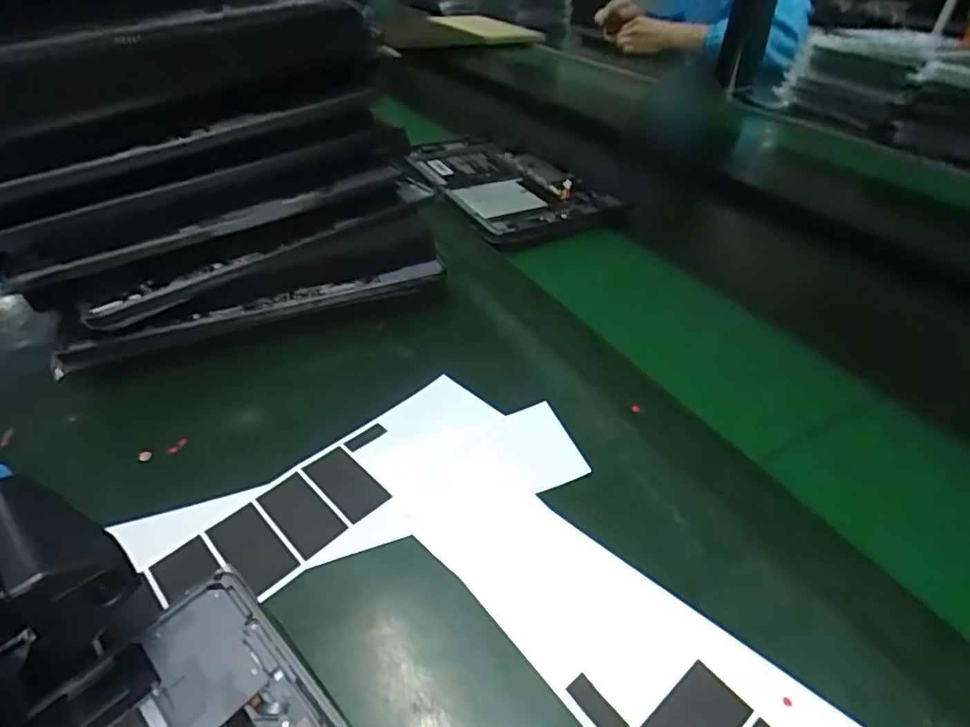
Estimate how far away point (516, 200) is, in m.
0.602
